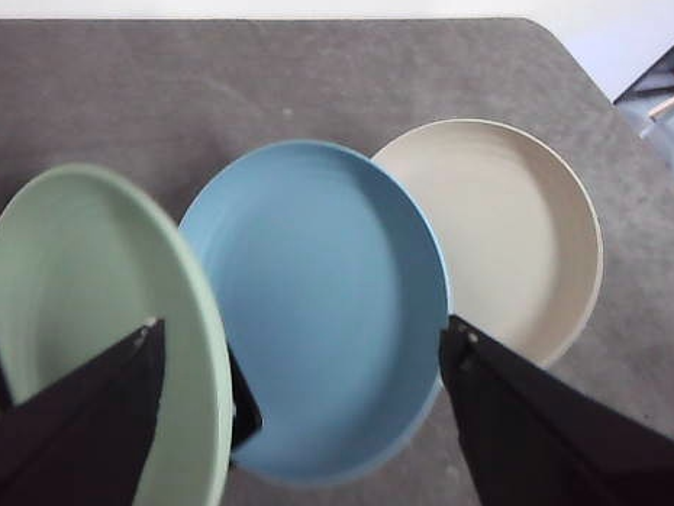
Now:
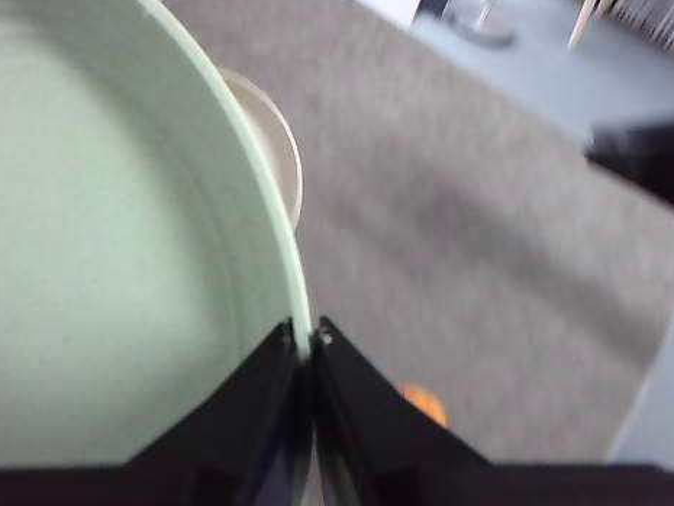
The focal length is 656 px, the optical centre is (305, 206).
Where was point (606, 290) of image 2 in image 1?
out of view
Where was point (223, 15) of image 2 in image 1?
[464, 56]
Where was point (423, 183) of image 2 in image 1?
[641, 317]
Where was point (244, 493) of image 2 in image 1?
on the gripper
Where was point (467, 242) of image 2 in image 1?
out of view
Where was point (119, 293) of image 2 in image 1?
out of view
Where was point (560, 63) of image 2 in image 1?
out of view
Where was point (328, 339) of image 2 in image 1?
on the gripper
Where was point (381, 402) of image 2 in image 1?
on the gripper
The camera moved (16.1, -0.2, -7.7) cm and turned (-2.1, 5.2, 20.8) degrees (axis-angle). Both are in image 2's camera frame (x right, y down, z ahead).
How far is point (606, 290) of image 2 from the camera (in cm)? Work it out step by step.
Same point in image 1: out of view, so can't triangulate
Estimated depth: about 76.0 cm
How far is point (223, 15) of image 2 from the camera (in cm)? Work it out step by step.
Same point in image 1: (464, 56)
Lens distortion: small
Corrected for the turn = (464, 56) rotated by (2.1, -5.2, -20.8) degrees = (338, -3)
Disparity in x = 338 - 223 = 115 px
Pixels from centre = 338 - 305 = 33 px
Depth = (focal length * move right - pixels from centre * move ahead) / disparity = (656 * 16.1 - 33 * (-7.7)) / 115 = (10561.6 - (-254.1)) / 115 = 10815.7 / 115 = 94.0 cm
